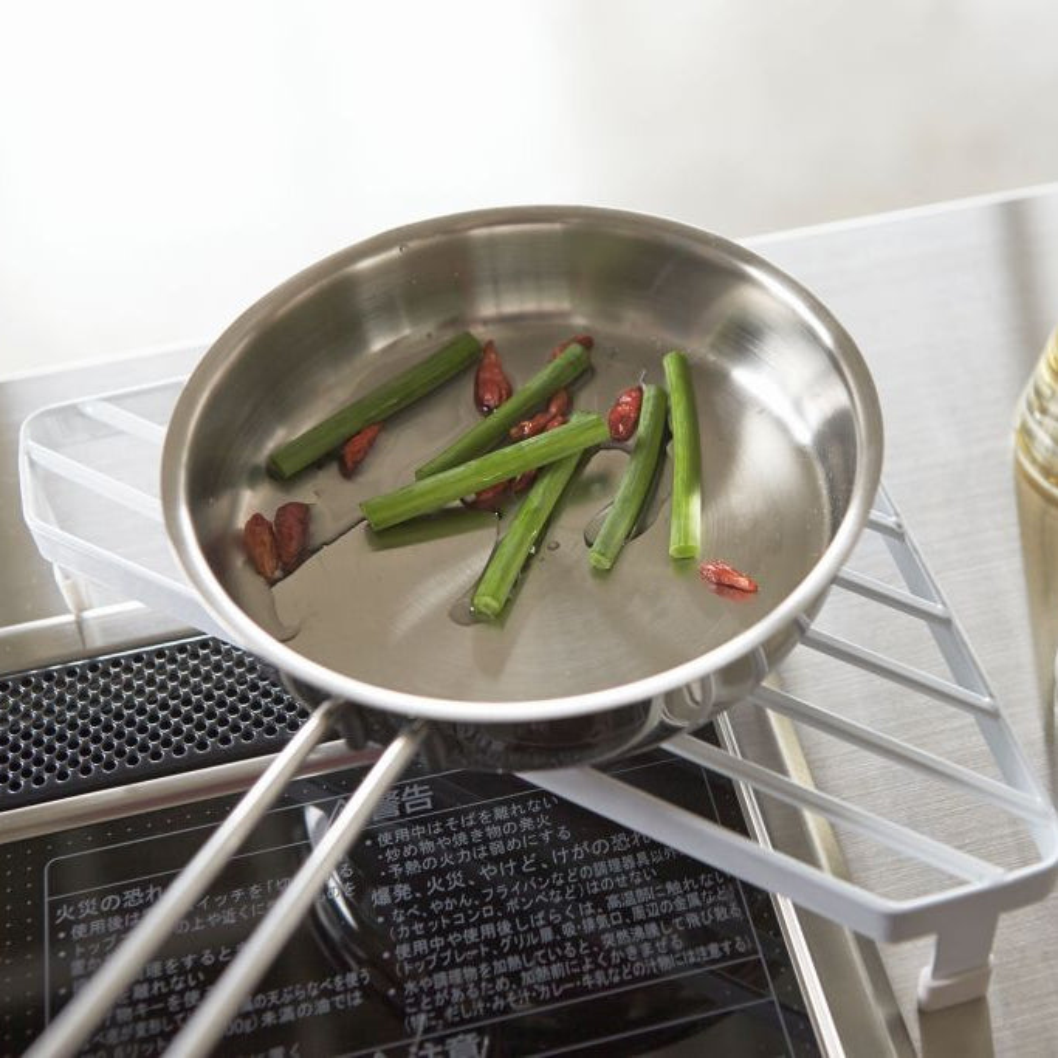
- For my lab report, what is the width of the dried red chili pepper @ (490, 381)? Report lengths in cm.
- ~1.2 centimetres
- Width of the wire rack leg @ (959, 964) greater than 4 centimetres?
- no
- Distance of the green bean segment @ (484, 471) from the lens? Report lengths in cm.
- ~74.2 centimetres
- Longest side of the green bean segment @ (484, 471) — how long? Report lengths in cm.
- ~8.3 centimetres
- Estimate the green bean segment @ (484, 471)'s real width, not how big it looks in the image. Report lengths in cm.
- ~1.0 centimetres
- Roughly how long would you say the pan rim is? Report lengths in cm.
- ~20.4 centimetres
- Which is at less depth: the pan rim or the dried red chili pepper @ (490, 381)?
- the pan rim
